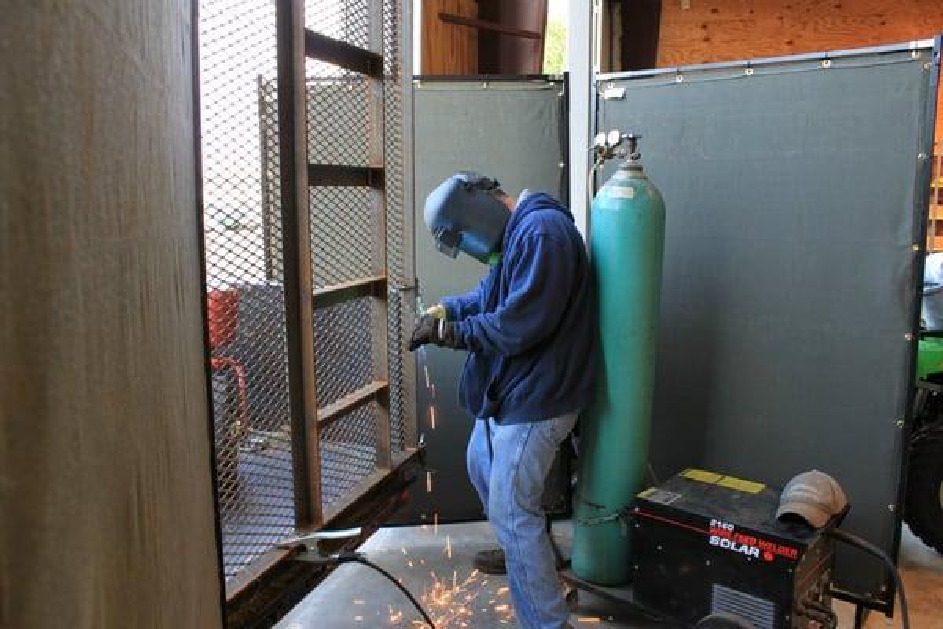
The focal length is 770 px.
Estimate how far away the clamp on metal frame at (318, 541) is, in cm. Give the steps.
Edge pixels: (277, 543), (362, 535)
True size ≈ 21.0 cm
Size in the image = √((362 − 277)² + (543 − 535)²) = 85 px
Distance from the camera = focal length × true size / size in the image = 770 × 21.0 / 85 = 190.2 cm
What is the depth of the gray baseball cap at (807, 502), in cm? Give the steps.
Edge pixels: (778, 501), (848, 501)
True size ≈ 23.7 cm
Size in the image = 848 − 778 = 70 px
Distance from the camera = focal length × true size / size in the image = 770 × 23.7 / 70 = 260.7 cm
